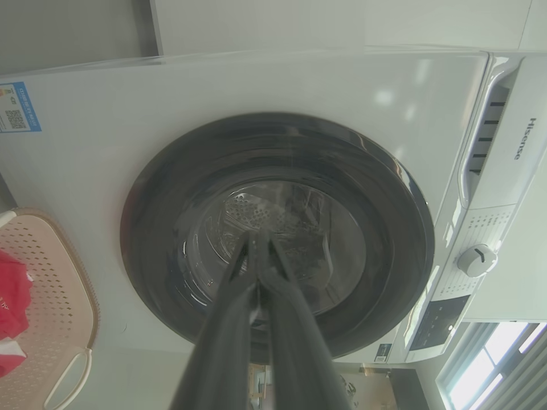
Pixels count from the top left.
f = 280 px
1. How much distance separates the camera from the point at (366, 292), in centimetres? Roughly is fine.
46 centimetres.
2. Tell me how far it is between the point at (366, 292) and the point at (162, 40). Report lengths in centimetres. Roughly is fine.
102 centimetres.
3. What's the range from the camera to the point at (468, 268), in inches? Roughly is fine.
19 inches.
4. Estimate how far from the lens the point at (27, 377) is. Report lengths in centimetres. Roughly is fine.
40 centimetres.
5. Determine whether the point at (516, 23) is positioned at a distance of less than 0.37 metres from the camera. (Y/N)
N.
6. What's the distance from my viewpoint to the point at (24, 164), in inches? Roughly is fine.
17 inches.
